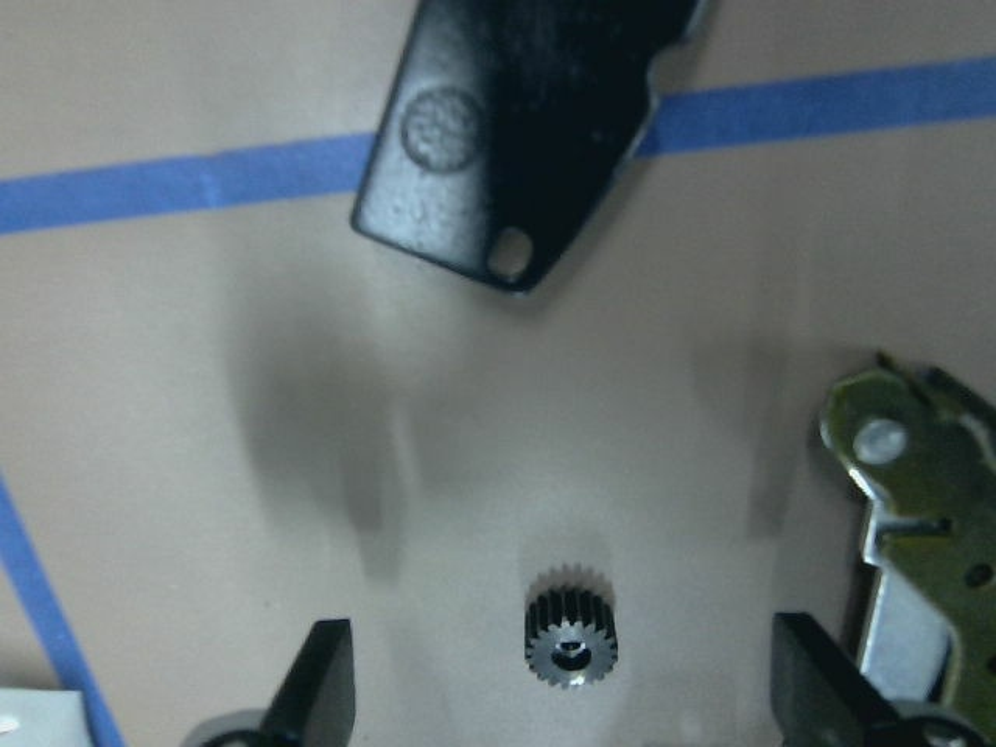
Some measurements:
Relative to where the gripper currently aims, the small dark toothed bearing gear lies 0.2 inches to the right and 0.3 inches down.
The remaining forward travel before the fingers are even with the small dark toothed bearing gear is 0.3 inches.
